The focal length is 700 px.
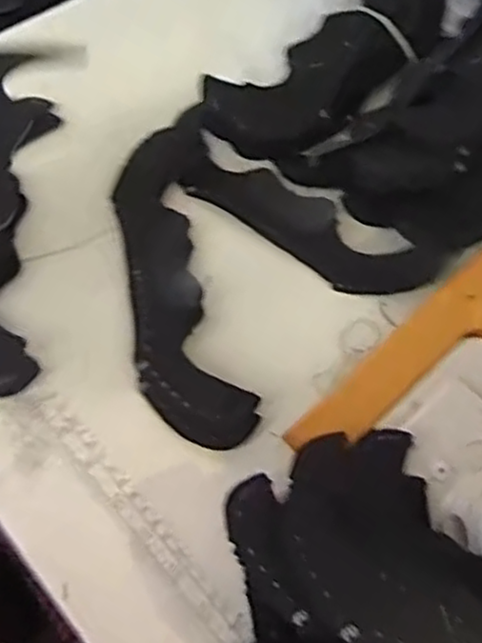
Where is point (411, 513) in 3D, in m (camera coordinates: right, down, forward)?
(0.087, 0.098, 0.370)

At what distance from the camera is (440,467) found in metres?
0.419

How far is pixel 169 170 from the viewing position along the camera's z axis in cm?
52.0

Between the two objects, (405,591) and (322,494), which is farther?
(322,494)

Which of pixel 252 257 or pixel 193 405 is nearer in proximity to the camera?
pixel 193 405

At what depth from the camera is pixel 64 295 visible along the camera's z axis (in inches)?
18.48

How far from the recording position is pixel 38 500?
16.24 inches

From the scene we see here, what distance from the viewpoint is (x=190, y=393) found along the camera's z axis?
0.426 m

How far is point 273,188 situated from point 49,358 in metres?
0.199

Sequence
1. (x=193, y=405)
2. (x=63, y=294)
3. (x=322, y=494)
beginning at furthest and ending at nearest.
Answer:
(x=63, y=294)
(x=193, y=405)
(x=322, y=494)

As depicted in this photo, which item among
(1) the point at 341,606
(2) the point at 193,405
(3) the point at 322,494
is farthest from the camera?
(2) the point at 193,405

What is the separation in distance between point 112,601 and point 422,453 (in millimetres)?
194

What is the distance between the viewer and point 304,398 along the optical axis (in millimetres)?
456

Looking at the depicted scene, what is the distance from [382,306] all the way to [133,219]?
186 mm

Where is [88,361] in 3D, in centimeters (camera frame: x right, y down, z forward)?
(-9.8, 2.5, 45.4)

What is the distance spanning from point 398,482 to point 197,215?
9.21 inches

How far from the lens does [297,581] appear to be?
1.072 feet

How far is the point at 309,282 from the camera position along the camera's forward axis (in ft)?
1.632

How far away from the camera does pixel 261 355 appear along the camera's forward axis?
47.2cm

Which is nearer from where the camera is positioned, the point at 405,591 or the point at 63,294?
the point at 405,591

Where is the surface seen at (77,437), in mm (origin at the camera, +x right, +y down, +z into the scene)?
(-99, 70, 432)

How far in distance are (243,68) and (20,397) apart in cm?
31.5

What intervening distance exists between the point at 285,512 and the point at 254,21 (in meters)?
0.399
